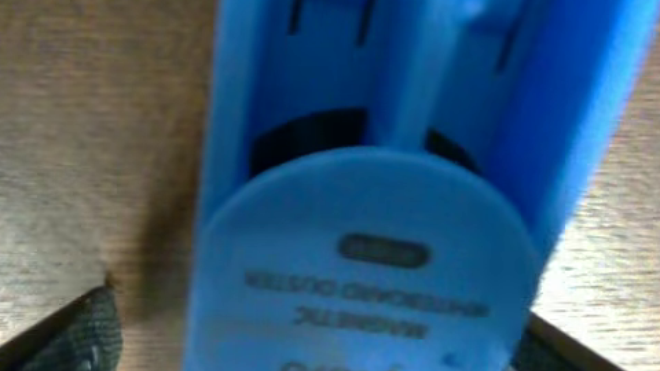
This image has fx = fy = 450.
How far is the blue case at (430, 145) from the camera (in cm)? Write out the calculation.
Real span ≈ 5.3 cm
Edges: (209, 126), (596, 160)
Span in pixels = √((596 − 209)² + (160 − 126)²) = 388 px
Distance from the camera = focal length × real span / span in pixels = 450 × 5.3 / 388 = 6.1 cm
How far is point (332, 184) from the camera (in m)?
0.06
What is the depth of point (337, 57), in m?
0.07
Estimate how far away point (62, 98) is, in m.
0.08
